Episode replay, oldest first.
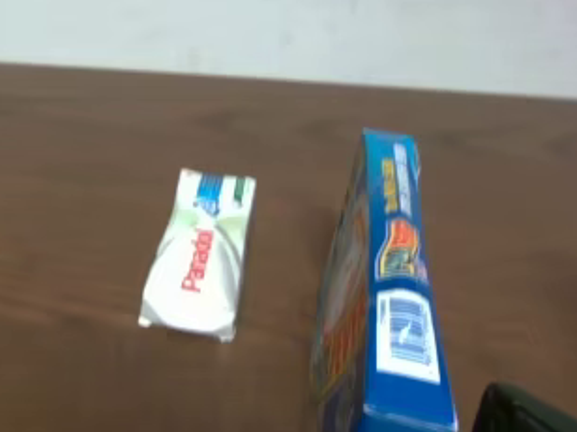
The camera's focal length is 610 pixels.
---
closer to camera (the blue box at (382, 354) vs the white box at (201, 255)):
the blue box
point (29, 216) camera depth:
388 mm
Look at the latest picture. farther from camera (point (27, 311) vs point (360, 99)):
point (360, 99)
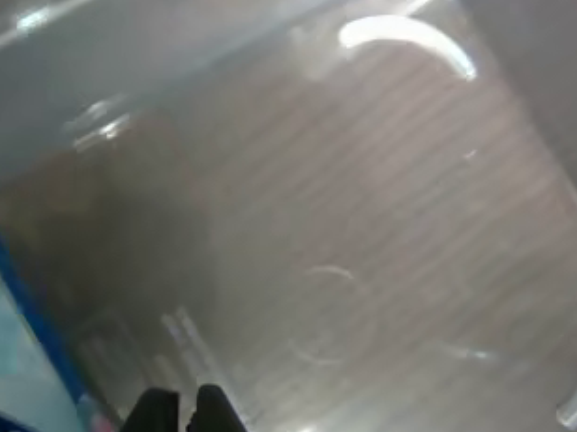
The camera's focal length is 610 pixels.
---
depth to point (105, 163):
122 mm
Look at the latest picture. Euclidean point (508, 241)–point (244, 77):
69 mm
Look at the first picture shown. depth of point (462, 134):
557 mm
